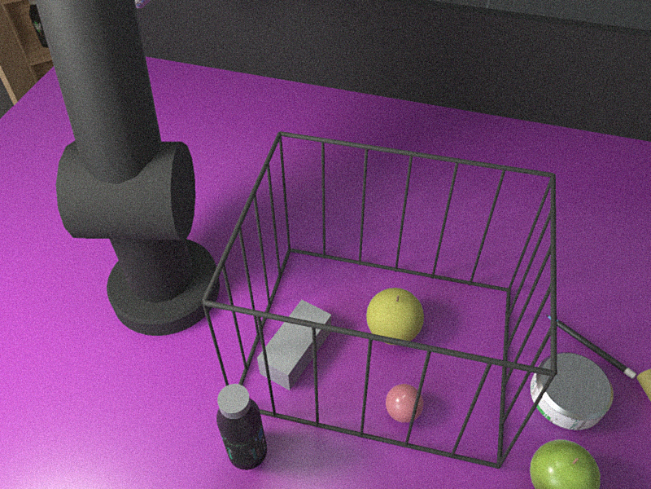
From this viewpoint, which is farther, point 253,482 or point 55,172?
point 55,172

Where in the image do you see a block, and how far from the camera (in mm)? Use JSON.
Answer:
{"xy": [294, 345], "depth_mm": 713}

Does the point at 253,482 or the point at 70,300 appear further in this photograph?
the point at 70,300

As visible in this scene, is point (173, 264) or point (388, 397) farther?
point (173, 264)

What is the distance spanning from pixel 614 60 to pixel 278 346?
67.3 cm

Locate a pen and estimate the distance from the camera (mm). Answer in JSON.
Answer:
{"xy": [596, 349], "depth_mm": 743}

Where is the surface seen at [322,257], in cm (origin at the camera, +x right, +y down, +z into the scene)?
(-0.4, 1.8, 84.4)

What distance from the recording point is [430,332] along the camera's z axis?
2.523 ft

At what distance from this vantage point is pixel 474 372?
0.73m

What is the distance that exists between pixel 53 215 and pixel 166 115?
0.27 meters

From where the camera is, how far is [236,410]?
565mm

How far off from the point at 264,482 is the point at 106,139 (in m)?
0.39

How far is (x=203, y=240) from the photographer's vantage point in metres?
0.87

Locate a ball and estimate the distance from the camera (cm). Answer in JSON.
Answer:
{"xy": [403, 403], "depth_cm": 66.3}

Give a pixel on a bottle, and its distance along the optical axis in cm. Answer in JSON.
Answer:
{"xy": [241, 427], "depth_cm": 58.3}

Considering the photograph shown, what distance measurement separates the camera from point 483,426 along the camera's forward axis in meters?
0.69

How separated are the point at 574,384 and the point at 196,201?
0.58 metres

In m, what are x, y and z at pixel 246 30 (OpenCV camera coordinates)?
(-0.139, -0.379, 1.067)

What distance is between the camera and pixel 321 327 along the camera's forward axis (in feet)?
1.71

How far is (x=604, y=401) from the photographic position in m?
0.67

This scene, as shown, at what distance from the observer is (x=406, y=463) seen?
66.1cm
